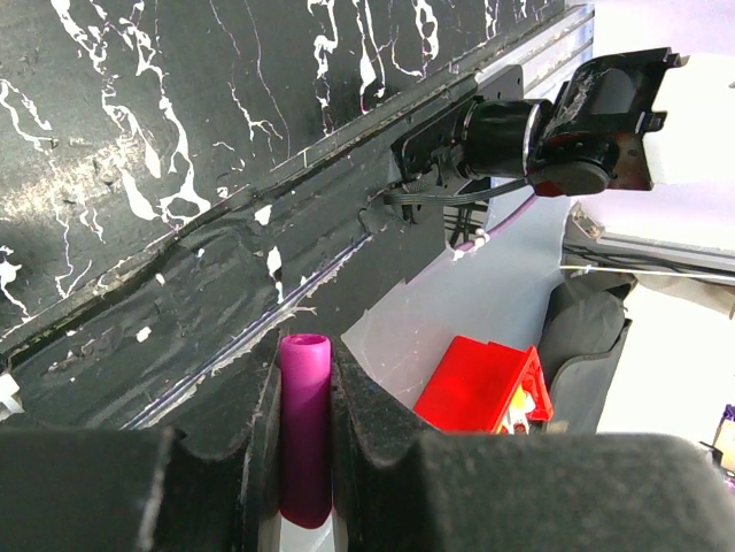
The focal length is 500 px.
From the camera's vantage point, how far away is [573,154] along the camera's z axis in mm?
348

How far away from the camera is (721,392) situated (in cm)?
255.7

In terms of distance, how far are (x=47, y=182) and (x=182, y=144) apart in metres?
0.065

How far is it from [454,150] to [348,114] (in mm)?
122

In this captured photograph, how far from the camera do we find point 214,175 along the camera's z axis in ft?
0.824

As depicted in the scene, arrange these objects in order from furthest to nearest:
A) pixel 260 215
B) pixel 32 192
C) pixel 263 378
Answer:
pixel 260 215 > pixel 32 192 > pixel 263 378

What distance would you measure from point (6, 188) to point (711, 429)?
290.9 centimetres

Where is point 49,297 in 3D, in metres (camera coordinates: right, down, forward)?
(-0.136, 0.009, 0.198)

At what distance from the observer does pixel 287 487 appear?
0.365 feet

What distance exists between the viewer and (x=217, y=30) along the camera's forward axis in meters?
0.235

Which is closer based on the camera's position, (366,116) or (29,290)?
(29,290)

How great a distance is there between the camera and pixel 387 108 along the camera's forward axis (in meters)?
0.351

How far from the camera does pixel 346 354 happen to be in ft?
0.398

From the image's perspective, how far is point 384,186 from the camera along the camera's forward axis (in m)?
0.369

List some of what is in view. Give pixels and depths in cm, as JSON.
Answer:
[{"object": "stubby magenta plastic cap", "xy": [304, 449], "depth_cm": 11.1}]

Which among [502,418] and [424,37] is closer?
[424,37]

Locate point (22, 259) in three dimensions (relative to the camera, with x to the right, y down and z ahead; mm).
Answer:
(-140, -7, 186)

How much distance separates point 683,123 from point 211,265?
0.281 meters
